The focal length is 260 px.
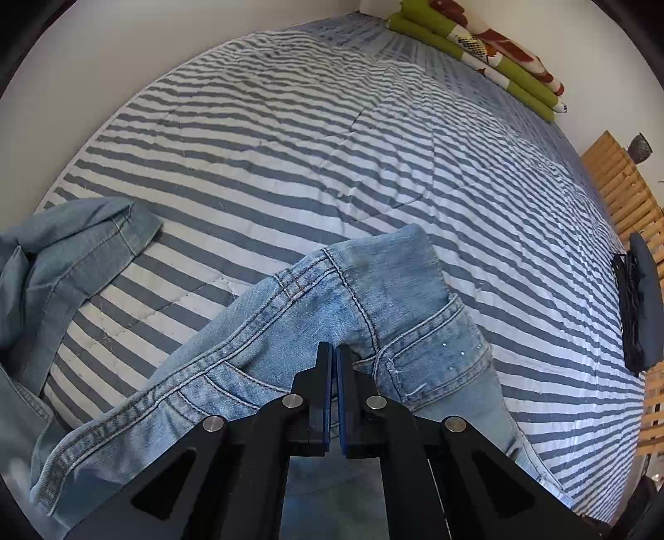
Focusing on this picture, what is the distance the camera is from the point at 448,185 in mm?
240

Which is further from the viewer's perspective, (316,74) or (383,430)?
(316,74)

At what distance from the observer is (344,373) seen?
0.289 ft

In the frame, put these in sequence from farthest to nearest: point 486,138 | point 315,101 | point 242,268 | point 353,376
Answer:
1. point 486,138
2. point 315,101
3. point 242,268
4. point 353,376

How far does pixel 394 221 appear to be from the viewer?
20.3 cm

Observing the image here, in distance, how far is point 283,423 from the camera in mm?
63

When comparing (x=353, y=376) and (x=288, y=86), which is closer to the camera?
(x=353, y=376)

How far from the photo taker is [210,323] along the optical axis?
0.135 meters

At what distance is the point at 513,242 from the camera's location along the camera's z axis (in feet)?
0.764

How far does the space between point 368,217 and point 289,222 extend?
0.206 ft

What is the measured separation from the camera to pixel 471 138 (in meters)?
0.308

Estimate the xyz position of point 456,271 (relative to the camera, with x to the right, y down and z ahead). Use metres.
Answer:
(0.106, -0.008, 0.197)

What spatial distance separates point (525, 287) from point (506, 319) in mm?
56

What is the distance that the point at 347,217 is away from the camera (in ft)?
0.639

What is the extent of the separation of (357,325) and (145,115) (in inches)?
13.78

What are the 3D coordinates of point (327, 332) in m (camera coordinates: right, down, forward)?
(-0.002, 0.025, 0.121)

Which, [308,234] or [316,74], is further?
[316,74]

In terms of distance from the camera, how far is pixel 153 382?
115mm

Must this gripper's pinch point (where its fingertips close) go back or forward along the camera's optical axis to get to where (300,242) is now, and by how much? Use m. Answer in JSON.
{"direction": "forward", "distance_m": 0.048}

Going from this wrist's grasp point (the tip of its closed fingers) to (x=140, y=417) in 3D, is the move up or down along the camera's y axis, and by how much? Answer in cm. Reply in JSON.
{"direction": "down", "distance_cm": 4.8}

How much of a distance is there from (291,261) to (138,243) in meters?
0.122

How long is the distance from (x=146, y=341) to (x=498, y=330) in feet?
0.895

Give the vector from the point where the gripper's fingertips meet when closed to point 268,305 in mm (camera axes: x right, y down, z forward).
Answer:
(-33, -22, 1)

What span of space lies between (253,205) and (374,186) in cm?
10.7

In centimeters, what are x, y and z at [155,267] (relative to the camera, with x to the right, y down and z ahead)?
(-12.6, -0.9, 15.1)

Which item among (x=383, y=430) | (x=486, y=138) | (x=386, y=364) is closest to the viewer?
(x=383, y=430)

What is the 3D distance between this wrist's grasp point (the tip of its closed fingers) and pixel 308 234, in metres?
0.087
